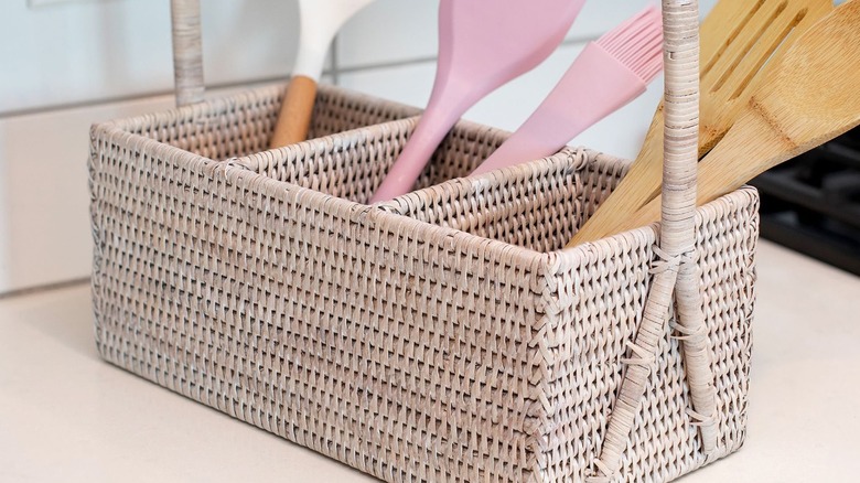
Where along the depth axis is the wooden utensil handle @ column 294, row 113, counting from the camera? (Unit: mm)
Its depth is about 1176 mm.
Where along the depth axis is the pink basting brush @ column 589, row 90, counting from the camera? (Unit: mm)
Its depth is about 1043 mm.
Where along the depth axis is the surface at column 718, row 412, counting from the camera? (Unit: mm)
Its depth is about 1005 mm.
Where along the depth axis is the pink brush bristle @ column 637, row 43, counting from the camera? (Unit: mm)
Its depth is about 1036 mm.
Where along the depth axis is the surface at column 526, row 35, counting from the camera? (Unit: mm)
Its depth is about 1077 mm.
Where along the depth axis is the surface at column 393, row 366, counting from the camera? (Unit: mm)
Its depth is about 972 mm.
